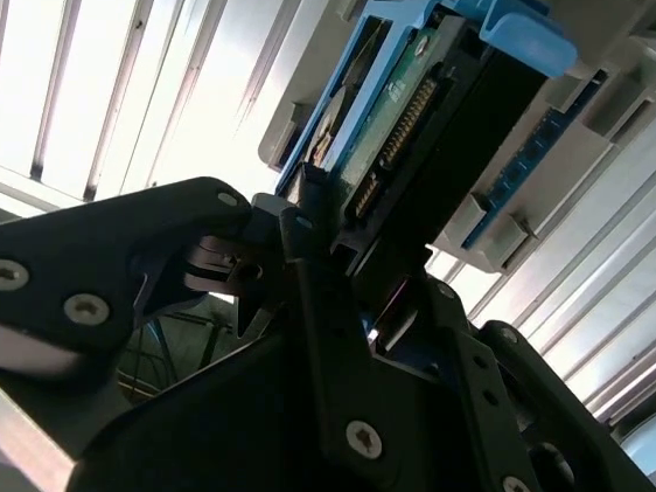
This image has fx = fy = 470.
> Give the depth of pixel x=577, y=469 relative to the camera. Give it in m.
Estimated at 0.093 m.
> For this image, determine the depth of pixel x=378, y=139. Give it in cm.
Somewhere near 12.1 cm.
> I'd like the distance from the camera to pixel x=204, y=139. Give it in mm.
It's roughly 323 mm from the lens.
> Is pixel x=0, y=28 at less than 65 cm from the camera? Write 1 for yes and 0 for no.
1
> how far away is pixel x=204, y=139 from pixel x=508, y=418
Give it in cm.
Approximately 28.7 cm.
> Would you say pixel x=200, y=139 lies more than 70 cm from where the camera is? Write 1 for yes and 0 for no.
0
